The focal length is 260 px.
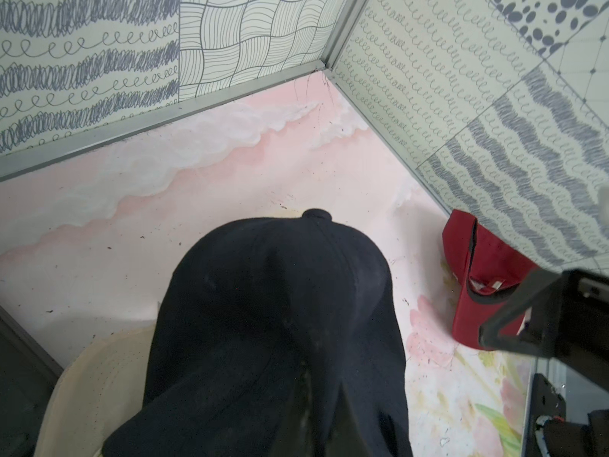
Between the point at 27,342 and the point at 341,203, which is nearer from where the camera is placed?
the point at 27,342

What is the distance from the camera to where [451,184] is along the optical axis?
608mm

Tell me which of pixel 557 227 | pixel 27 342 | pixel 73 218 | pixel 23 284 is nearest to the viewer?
pixel 27 342

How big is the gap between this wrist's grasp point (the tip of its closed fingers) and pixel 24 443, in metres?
0.213

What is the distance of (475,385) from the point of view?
0.406 m

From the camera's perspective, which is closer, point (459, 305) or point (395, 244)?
point (459, 305)

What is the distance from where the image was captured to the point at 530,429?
407 mm

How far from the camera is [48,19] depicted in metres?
0.235

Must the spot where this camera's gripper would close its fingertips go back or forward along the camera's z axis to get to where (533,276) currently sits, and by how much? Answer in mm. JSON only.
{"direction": "forward", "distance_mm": 93}

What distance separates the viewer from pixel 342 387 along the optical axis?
79 millimetres

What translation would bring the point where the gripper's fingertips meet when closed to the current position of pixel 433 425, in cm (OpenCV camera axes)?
(17.5, 20.8, 25.6)

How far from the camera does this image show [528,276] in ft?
0.629

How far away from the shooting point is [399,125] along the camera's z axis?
620mm

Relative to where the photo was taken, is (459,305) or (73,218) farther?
(459,305)

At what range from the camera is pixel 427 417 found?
35.3 centimetres

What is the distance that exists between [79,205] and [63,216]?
0.055 feet

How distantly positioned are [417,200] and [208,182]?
16.26 inches

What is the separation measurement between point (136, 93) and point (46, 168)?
0.441 feet

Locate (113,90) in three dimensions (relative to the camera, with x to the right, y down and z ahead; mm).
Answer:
(-232, -159, 324)

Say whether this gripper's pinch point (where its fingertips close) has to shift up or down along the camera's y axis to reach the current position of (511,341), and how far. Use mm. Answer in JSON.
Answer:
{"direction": "down", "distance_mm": 31}

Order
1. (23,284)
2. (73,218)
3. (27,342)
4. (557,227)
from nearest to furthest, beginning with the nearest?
1. (27,342)
2. (23,284)
3. (73,218)
4. (557,227)

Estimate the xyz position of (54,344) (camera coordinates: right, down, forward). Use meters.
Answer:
(-0.223, 0.097, 0.245)

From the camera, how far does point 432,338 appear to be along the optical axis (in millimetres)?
408

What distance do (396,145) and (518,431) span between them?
22.88 inches

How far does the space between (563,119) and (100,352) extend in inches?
27.78

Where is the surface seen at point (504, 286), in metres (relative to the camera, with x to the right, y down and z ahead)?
(0.365, 0.100, 0.448)

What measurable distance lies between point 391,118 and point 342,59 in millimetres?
186
